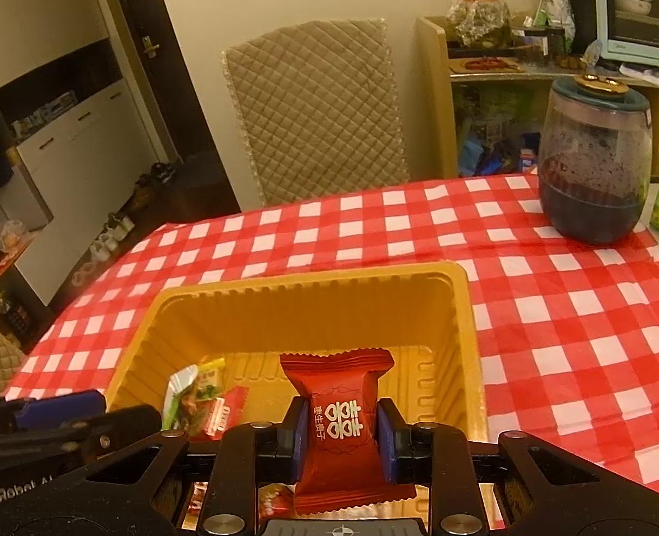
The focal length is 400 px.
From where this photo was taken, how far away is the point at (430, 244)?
0.418 meters
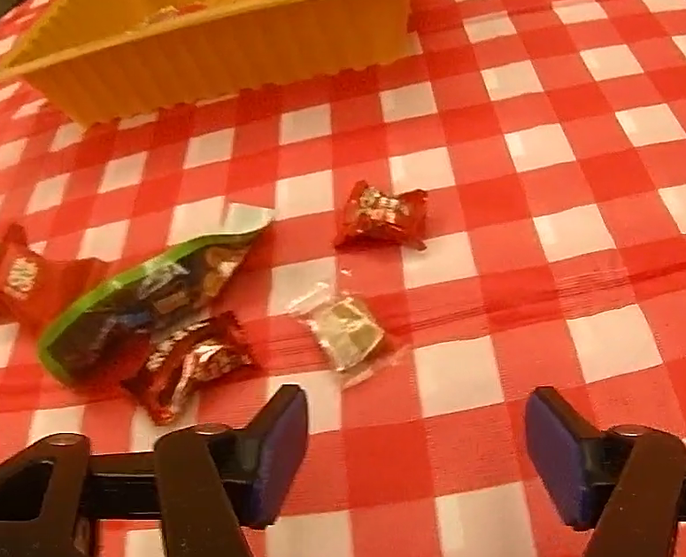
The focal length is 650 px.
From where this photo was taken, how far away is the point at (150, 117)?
0.393 meters
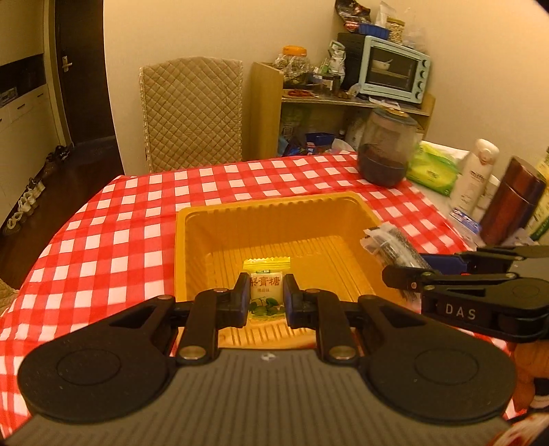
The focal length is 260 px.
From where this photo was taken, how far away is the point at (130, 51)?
0.888 meters
